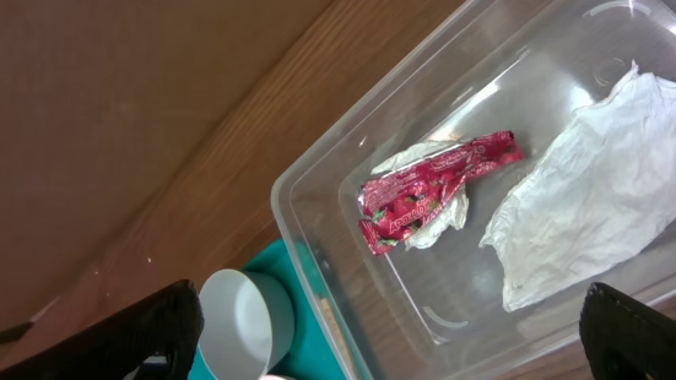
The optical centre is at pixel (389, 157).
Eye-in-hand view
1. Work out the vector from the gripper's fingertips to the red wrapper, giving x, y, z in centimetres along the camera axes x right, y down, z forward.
[1.3, -0.4, 22.0]
